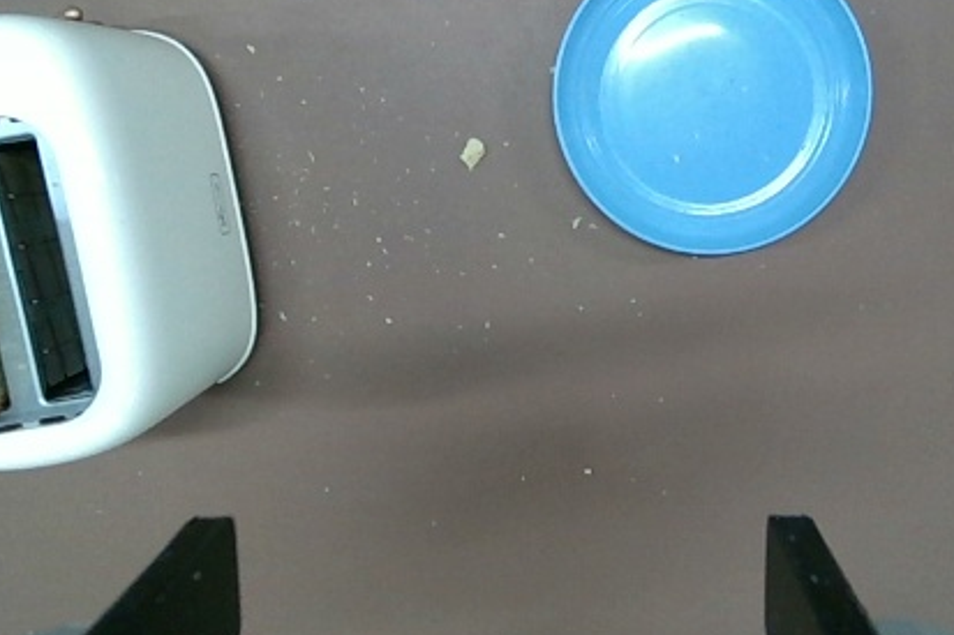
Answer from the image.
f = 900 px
Were the toaster exchanged with an item placed at the very middle of the picture, in which direction, right or left, would the toaster be carried? Answer in JSON.
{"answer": "right"}
Would shoving the toaster rightward bring it closer to the middle of the picture? Answer in JSON.
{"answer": "yes"}
